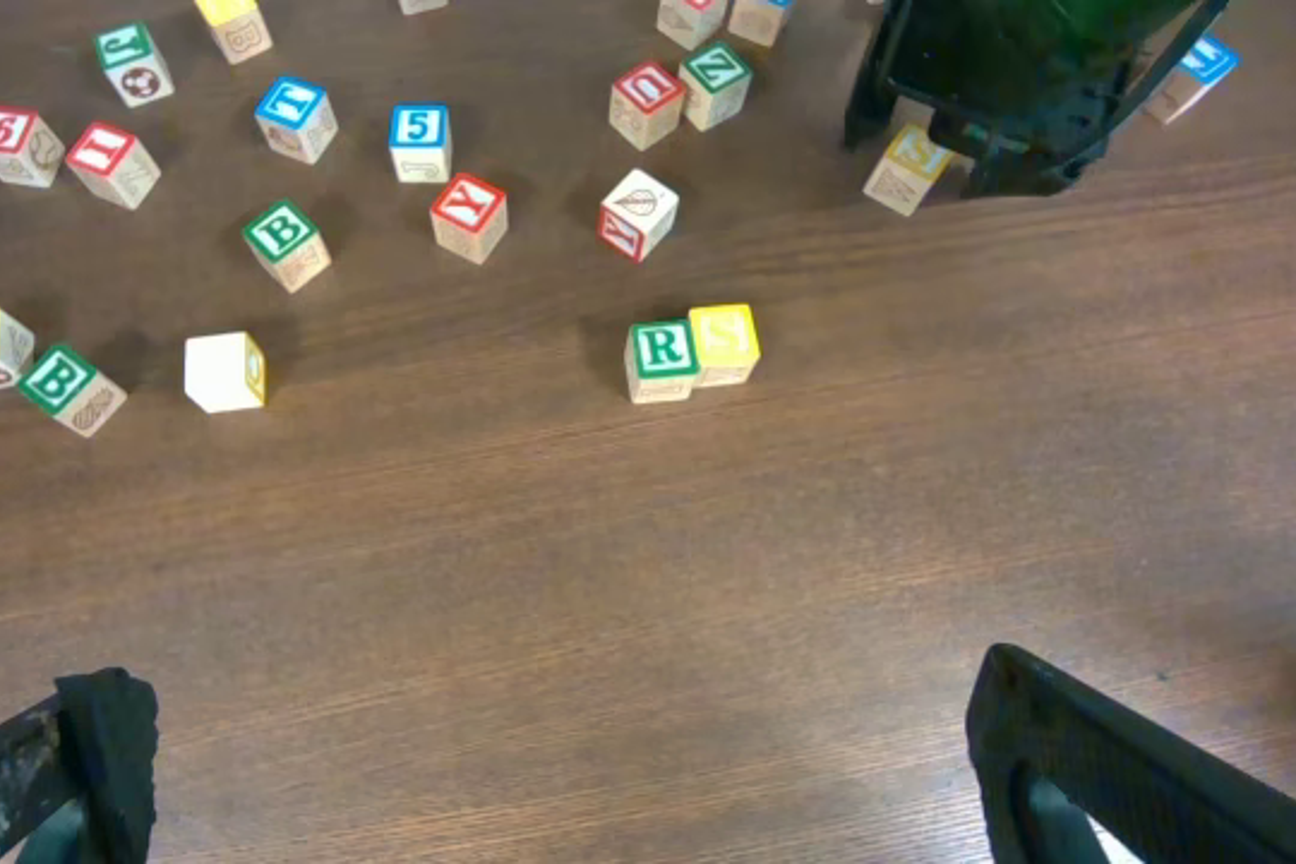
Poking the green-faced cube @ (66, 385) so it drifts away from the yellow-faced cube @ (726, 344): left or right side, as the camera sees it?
right
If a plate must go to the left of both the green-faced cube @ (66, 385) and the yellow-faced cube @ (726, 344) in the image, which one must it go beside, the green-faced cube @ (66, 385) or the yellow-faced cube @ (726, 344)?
the green-faced cube
